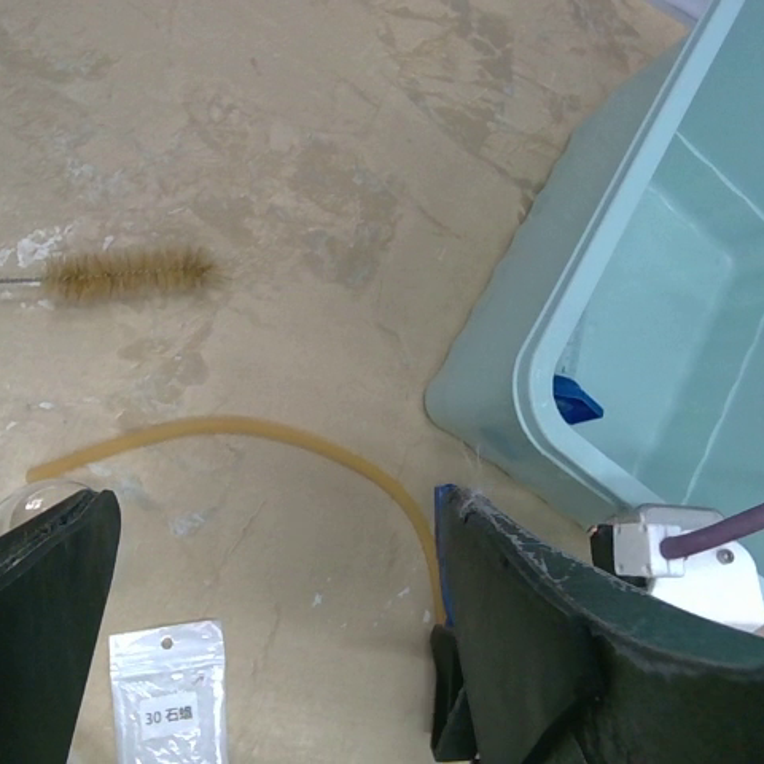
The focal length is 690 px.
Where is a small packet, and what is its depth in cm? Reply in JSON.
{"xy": [169, 661], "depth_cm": 35.9}
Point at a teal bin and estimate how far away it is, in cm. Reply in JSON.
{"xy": [731, 279], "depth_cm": 49.9}
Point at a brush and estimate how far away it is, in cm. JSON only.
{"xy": [159, 269], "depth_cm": 36.8}
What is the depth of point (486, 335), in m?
0.369
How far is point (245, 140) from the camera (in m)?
0.397
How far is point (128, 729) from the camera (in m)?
0.351
